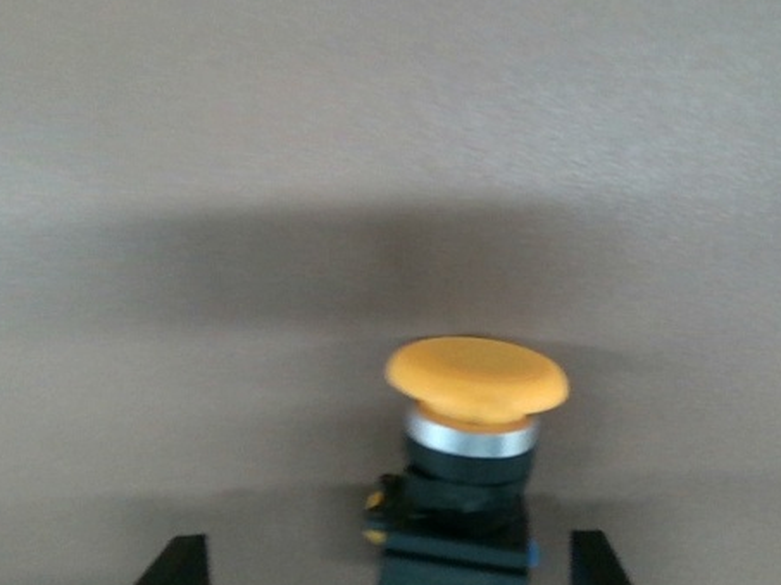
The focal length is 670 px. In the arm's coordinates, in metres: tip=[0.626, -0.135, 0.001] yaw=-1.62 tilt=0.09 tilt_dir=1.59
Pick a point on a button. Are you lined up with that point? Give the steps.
Button: at (462, 527)
Spot straight below the gripper: (389, 549)
Offset right in the image ≈ 0.018 m
Offset up in the image ≈ 0.014 m
Image right, in the arm's axes = (cos(yaw), sin(yaw)) = (cos(-1.62), sin(-1.62)) = (-0.049, -0.999)
Image up, in the arm's axes = (-sin(yaw), cos(yaw)) = (0.999, -0.049)
Move = offset right * image right + offset up * image up = 0.018 * (-0.049, -0.999) + 0.014 * (0.999, -0.049) = (0.013, -0.019) m
New position = tip + move = (0.626, -0.135) + (0.013, -0.019) = (0.639, -0.154) m
Length of the move = sqrt(0.013^2 + (-0.019)^2) = 0.023 m
Lined up (within 0.02 m)? 0.023 >= 0.02, so no
